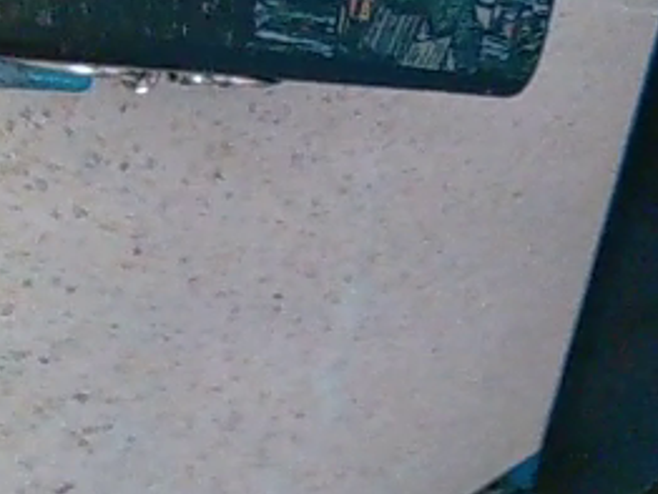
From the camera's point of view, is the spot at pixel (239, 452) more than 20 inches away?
no
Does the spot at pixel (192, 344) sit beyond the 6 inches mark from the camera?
yes
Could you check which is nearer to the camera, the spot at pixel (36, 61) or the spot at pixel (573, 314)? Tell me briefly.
Pretty sure it's the spot at pixel (36, 61).
